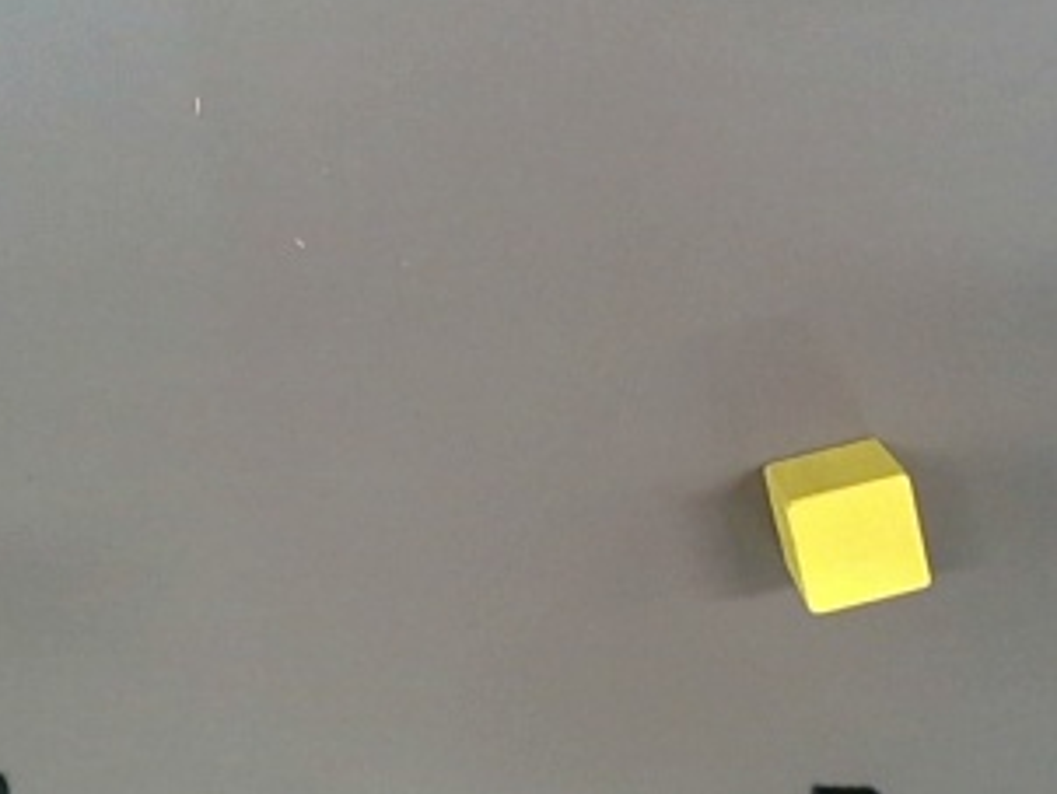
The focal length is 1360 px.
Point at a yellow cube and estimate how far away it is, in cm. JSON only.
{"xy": [841, 505], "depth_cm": 52.2}
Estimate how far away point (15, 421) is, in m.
0.564
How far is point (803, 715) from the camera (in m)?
0.594
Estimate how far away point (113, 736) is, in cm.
59.7
